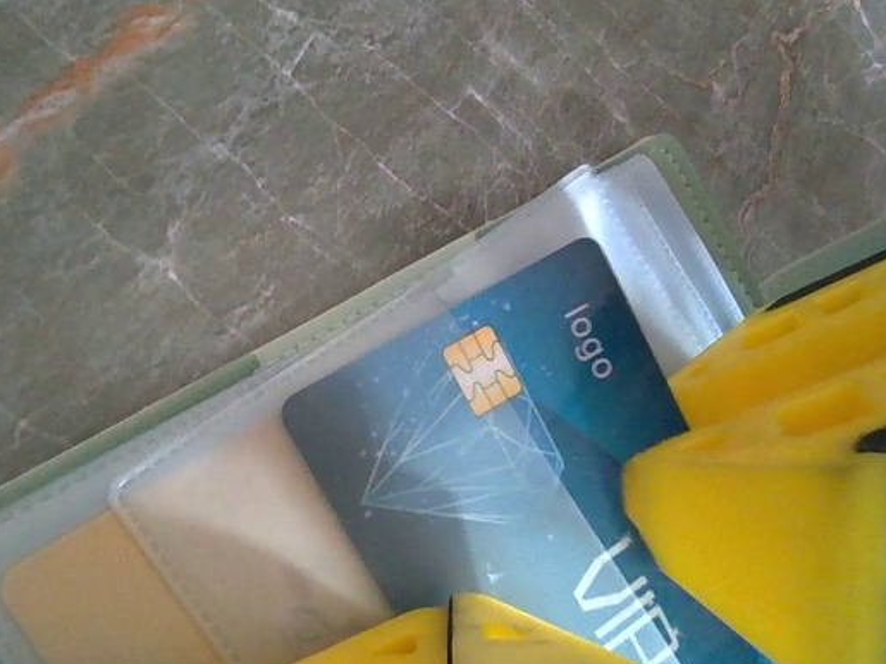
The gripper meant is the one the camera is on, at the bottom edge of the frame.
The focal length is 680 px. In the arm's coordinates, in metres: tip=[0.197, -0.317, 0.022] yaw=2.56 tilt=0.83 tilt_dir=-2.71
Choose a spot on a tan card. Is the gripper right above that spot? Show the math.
Tan card: at (92, 609)
Where the gripper would land: (423, 626)
Error right in the picture ≈ -0.046 m
Error up in the picture ≈ 0.004 m
Picture right, in the arm's axes = (cos(yaw), sin(yaw)) = (cos(2.56), sin(2.56)) = (-0.836, 0.549)
Picture up, in the arm's axes = (-sin(yaw), cos(yaw)) = (-0.549, -0.836)
Move = error right × picture right + error up × picture up = -0.046 × (-0.836, 0.549) + 0.004 × (-0.549, -0.836) = (0.036, -0.029) m
Goal = tip + move = (0.197, -0.317) + (0.036, -0.029) = (0.233, -0.346) m
Length of the move = √(0.036² + (-0.029)²) = 0.046 m
Lined up (within 0.02 m)? 0.046 ≥ 0.02, so no
